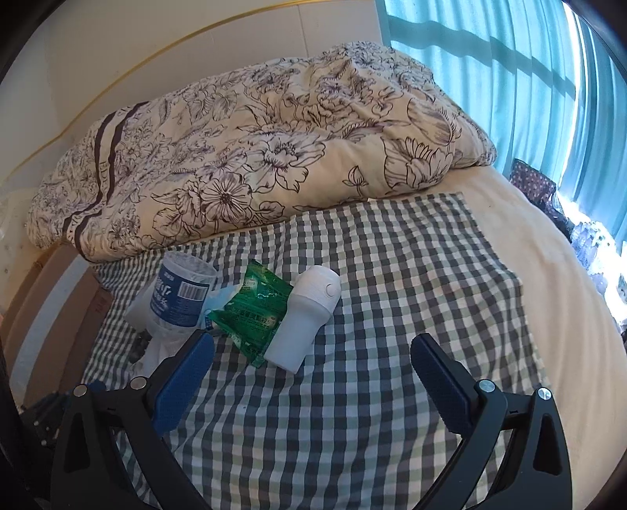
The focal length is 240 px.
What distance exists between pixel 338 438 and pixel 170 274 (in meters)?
0.20

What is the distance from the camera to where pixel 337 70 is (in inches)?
14.95

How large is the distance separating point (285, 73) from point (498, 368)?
0.65 metres

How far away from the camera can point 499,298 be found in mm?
174

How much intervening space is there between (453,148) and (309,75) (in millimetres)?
342

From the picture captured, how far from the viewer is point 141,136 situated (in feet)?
1.72

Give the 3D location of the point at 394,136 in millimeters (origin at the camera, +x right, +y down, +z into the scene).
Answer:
(112, -175, 289)

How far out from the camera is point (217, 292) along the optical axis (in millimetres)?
259

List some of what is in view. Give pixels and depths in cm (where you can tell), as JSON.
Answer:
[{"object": "brown cardboard box", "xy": [59, 314]}, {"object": "folded floral quilt", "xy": [255, 157], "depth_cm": 35.2}, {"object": "white container", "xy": [306, 314], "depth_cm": 20.3}, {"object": "cloth", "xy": [392, 275], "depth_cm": 24.5}]

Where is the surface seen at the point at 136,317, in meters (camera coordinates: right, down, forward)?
(-0.215, 0.066, 0.231)

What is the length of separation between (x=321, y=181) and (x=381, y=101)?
0.579ft

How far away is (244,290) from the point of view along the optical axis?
0.22 meters

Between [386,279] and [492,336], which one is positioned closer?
[492,336]

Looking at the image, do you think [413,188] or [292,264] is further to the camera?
[413,188]

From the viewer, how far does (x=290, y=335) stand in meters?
0.20

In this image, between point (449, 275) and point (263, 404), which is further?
point (449, 275)

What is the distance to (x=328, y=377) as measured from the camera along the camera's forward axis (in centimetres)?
18.6

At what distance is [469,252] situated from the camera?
0.23 meters
